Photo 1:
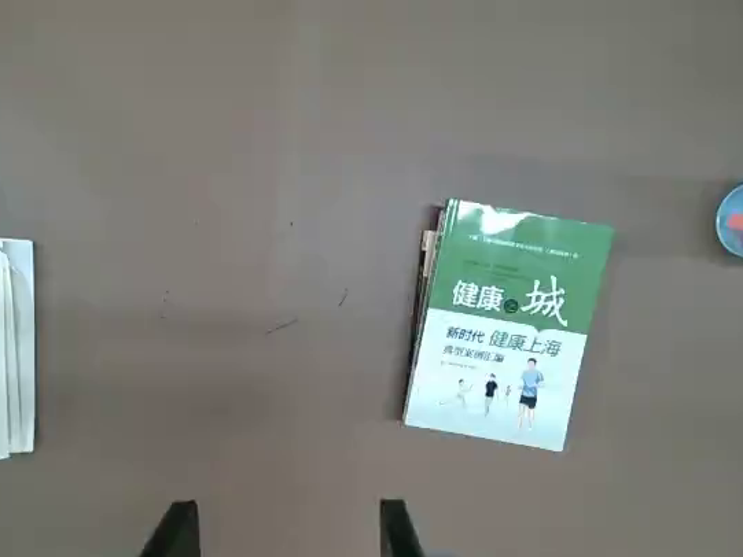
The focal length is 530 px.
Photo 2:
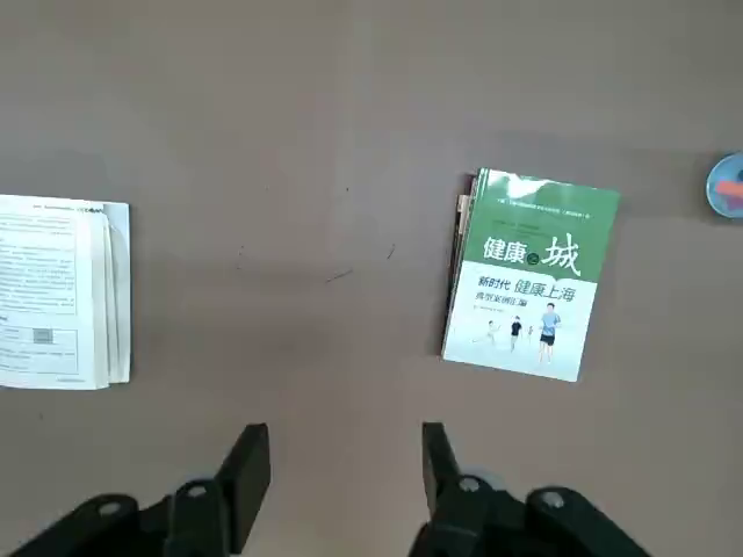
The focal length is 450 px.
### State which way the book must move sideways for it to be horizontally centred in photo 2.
left

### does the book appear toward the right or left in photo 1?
right

